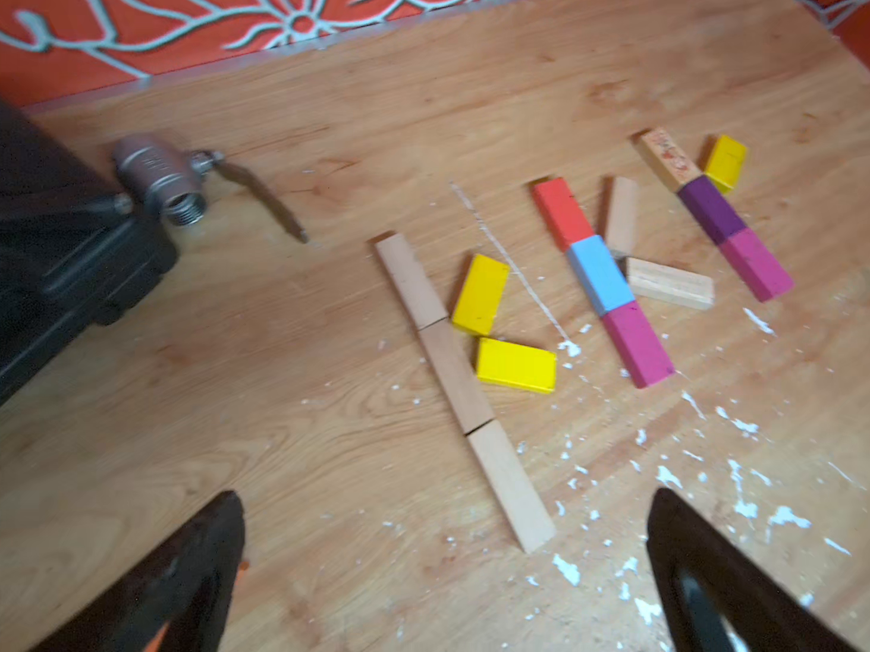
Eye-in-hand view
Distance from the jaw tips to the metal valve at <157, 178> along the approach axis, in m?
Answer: Approx. 0.220 metres.
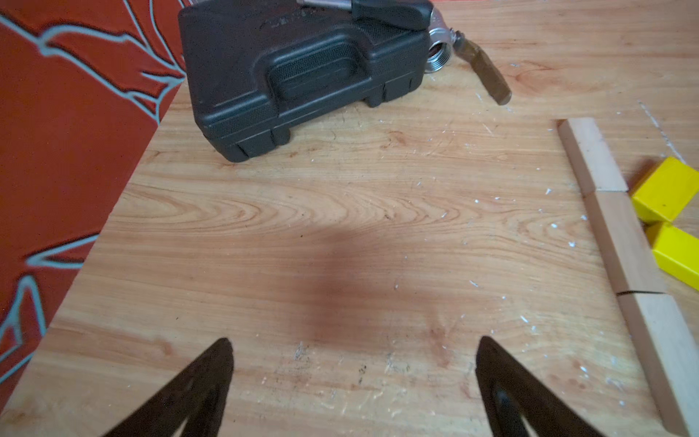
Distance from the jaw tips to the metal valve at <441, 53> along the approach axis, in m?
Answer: Approx. 0.263 metres.
